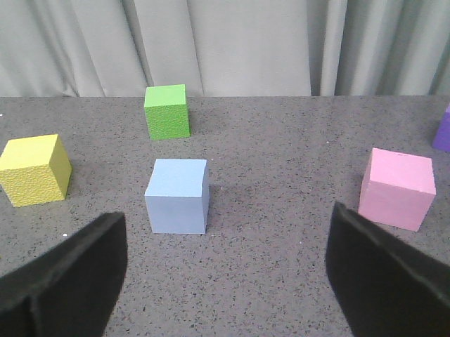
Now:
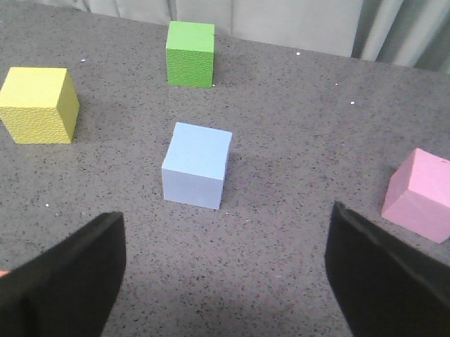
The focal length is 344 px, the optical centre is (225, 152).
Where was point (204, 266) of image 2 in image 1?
[195, 284]
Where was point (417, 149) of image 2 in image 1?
[373, 149]
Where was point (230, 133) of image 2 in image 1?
[205, 160]
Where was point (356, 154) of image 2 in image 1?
[327, 169]
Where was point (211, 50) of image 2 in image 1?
[183, 103]
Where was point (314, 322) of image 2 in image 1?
[308, 319]
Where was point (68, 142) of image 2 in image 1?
[62, 198]
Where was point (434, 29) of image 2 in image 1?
[375, 60]
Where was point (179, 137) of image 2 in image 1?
[159, 170]
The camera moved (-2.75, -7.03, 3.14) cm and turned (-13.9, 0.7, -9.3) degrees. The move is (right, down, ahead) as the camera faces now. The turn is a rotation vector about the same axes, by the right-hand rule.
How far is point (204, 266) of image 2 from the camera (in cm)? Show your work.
Same point in image 1: (195, 284)
Lens distortion: small
With the camera's turn undone = (195, 284) rotated by (13.9, -0.7, 9.3) degrees = (179, 189)
Disparity in y = 189 − 266 = -77 px
Pixels from centre = 189 − 152 = 37 px
Depth = (focal length × move down − pixels from centre × move ahead) / disparity = (344 × (-7.03) − 37 × 3.14) / (-77) = (-2418.32 − 116.18) / (-77) = -2534.5 / (-77) = 32.9 cm
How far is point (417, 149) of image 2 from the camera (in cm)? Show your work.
Same point in image 1: (373, 149)
Lens distortion: small
With the camera's turn undone = (373, 149) rotated by (13.9, -0.7, 9.3) degrees = (377, 89)
Disparity in y = 89 − 149 = -60 px
Pixels from centre = 89 − 152 = -63 px
Depth = (focal length × move down − pixels from centre × move ahead) / disparity = (344 × (-7.03) − (-63) × 3.14) / (-60) = (-2418.32 − (-197.82)) / (-60) = -2220.5 / (-60) = 37.0 cm
